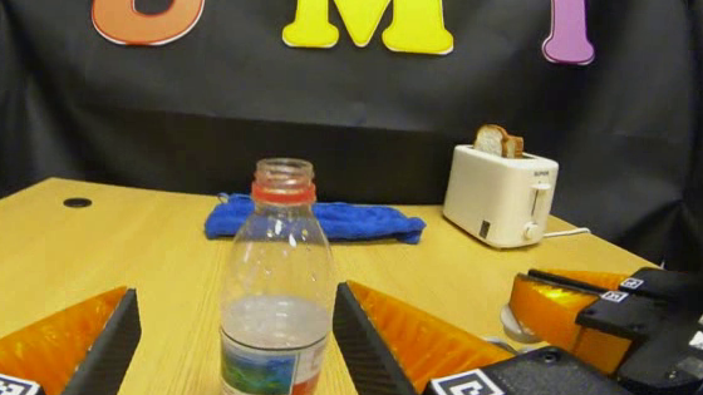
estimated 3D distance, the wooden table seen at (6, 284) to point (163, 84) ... 0.502 m
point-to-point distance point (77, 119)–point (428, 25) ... 0.723 m
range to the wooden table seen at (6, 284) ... 0.287 m
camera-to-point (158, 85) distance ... 0.638 m
